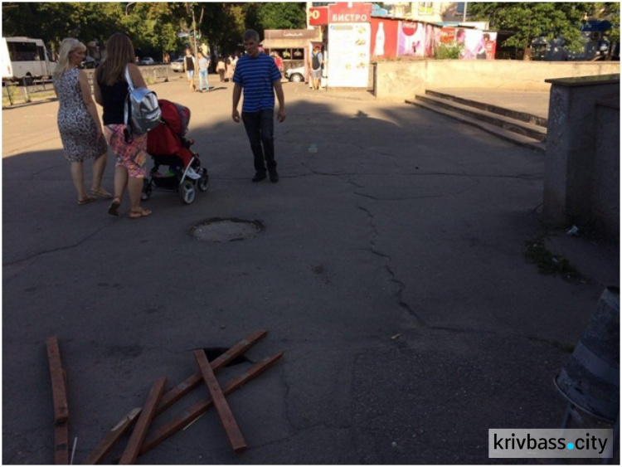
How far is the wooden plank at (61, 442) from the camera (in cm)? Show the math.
Edge pixels: (61, 422), (61, 465)
Real span ≈ 21.4 cm
Span in pixels = 465 - 422 = 43 px
Focal length ≈ 530 px
Depth = focal length × real span / span in pixels = 530 × 21.4 / 43 = 263.8 cm
